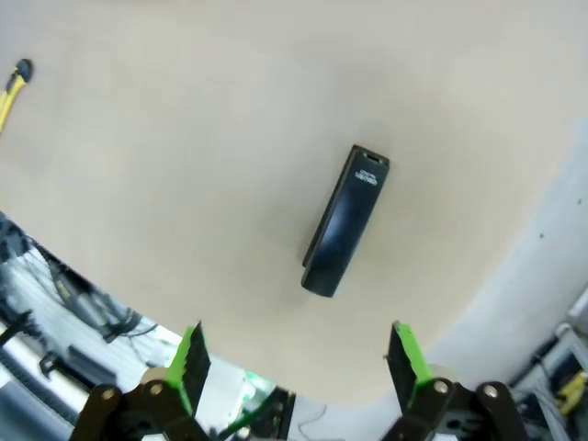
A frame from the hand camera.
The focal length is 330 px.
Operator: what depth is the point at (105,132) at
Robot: Somewhere near 296 mm.
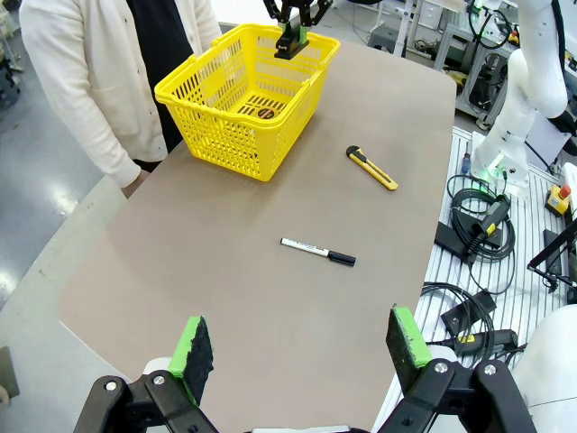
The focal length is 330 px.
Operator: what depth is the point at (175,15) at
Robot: Somewhere near 620 mm.
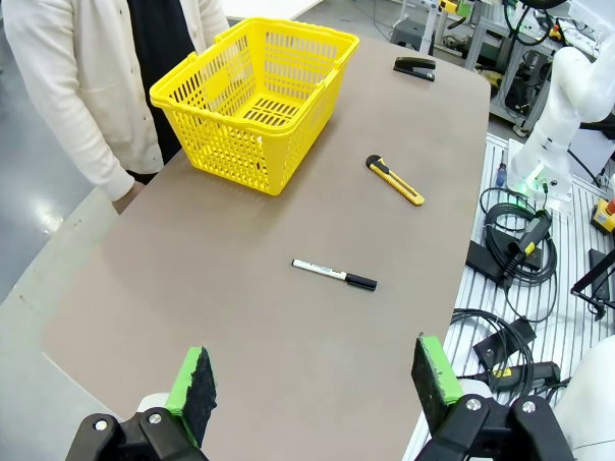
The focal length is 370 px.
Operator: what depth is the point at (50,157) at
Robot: Somewhere near 1966 mm.
